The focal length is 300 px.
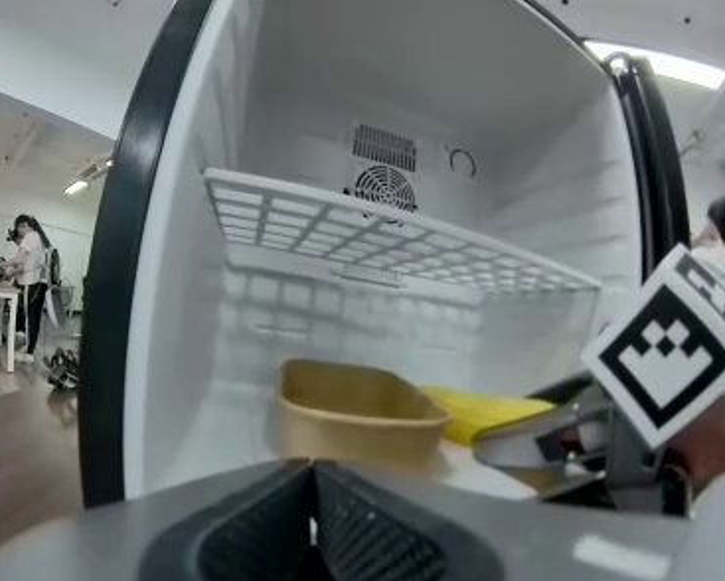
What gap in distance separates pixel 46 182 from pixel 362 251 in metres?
5.175

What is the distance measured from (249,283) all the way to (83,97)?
2.574 metres

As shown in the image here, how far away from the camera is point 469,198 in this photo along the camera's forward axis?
430mm

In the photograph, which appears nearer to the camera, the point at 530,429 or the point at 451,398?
the point at 530,429

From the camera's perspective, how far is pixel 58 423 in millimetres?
206

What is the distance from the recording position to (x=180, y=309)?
0.448ft

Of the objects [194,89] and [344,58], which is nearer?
[194,89]

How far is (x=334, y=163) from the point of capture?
0.354 m

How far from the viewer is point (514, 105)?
35.1 centimetres

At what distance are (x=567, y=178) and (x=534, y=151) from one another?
74mm

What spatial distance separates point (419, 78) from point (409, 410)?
1.203 ft

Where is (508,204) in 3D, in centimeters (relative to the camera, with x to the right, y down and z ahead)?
(20.7, -12.1, 41.0)

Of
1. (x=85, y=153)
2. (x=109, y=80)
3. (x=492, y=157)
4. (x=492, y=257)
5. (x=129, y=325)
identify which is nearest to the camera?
(x=129, y=325)

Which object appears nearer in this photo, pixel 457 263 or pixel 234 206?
pixel 234 206

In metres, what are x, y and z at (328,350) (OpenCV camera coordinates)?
(-0.038, 0.070, 0.340)

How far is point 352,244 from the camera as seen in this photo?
0.253m

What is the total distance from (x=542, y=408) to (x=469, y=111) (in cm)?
36.6

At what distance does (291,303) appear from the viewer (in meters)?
0.328

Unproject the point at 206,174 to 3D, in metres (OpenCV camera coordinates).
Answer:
(-0.081, -0.064, 0.140)

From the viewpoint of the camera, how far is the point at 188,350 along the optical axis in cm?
16.4

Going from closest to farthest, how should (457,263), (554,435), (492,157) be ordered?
(554,435), (457,263), (492,157)

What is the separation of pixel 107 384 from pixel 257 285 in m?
0.230

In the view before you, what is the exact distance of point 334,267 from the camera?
35.1cm
